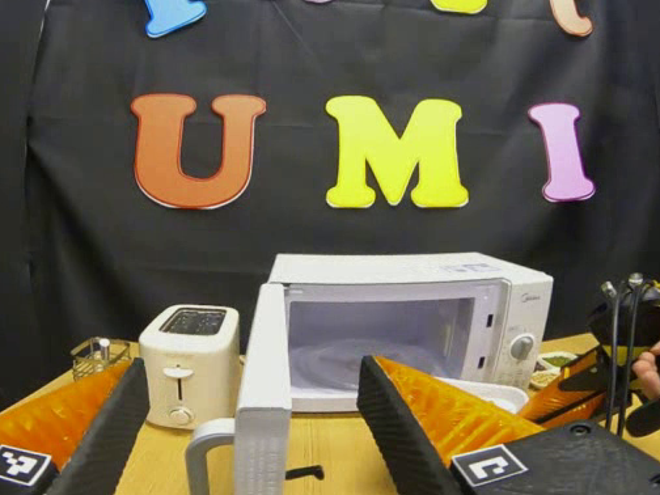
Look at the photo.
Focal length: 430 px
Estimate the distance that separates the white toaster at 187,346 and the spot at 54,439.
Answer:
roughly 414mm
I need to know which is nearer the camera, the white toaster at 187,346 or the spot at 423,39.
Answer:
the white toaster at 187,346
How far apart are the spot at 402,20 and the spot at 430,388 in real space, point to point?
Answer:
roughly 1038mm
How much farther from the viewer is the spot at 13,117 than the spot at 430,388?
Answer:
roughly 548mm
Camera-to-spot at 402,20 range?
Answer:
roughly 894mm
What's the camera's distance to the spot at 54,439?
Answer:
roughly 83mm
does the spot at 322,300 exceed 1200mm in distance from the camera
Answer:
no
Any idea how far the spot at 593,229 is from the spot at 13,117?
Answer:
roughly 1465mm
